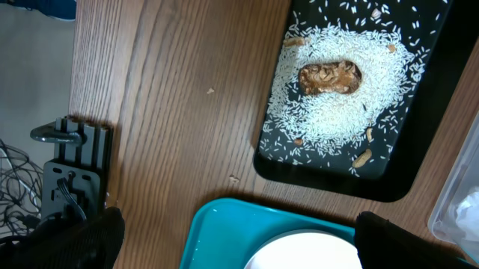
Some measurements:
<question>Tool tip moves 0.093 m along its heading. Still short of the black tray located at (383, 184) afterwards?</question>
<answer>yes</answer>
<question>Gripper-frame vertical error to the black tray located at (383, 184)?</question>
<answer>0.120 m down</answer>
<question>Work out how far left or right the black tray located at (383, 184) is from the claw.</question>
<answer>0.184 m to the right</answer>
